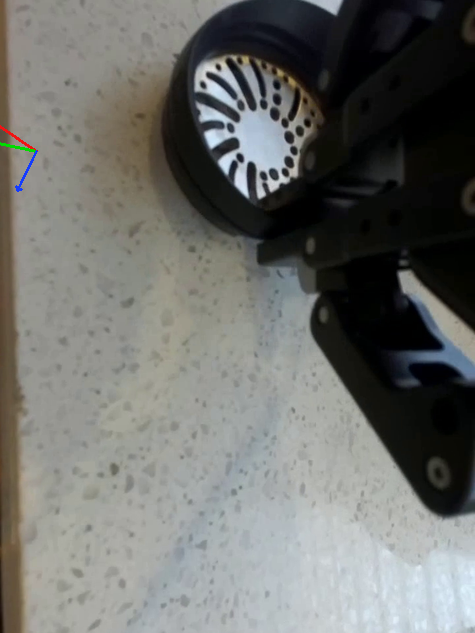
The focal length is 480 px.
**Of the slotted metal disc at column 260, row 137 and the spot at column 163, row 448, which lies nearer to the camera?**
spot at column 163, row 448

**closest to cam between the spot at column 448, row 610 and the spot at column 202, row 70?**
spot at column 202, row 70

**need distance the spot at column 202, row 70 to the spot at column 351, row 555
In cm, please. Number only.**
19.1

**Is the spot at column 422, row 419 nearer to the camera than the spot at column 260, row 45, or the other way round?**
spot at column 422, row 419

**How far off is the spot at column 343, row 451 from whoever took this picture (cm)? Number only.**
19.4

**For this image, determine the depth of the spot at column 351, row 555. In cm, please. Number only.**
18.9

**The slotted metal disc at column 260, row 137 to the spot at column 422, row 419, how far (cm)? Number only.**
13.1

